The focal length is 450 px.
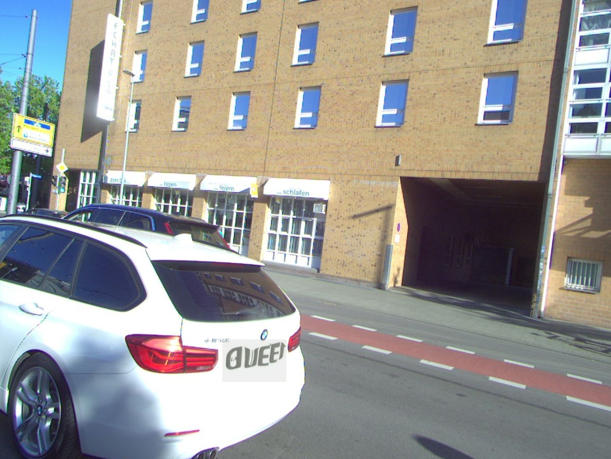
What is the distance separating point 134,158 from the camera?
25.4 metres

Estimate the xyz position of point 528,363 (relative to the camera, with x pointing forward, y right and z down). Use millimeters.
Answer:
(8297, 4100, 2370)

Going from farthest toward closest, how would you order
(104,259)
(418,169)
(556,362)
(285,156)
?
(285,156) > (418,169) > (556,362) > (104,259)

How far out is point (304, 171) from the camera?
64.8 ft

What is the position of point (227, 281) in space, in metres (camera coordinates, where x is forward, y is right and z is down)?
(2.71, -0.47, 0.31)

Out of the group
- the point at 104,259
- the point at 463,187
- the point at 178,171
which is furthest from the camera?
the point at 178,171

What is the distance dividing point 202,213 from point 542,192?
1521 cm

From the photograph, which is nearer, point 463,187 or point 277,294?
point 277,294

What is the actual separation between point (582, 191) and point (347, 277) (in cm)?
866

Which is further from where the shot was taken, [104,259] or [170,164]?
[170,164]

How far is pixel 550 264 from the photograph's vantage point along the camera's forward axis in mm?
14999

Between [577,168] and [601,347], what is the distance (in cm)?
643

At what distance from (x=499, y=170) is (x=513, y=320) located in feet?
16.8

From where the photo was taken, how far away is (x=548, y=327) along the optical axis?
13.3 meters

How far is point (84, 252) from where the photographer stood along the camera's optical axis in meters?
2.93

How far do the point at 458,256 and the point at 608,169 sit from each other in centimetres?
1283

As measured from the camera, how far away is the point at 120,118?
86.3 ft

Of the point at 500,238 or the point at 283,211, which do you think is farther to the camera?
the point at 500,238

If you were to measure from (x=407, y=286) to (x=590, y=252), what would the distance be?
6783 millimetres

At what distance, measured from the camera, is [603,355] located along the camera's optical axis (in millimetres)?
10232

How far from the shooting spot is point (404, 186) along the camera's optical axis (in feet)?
59.6

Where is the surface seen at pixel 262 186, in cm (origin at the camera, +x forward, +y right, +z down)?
(2081, -202, -191)

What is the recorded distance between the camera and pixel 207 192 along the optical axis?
74.1ft
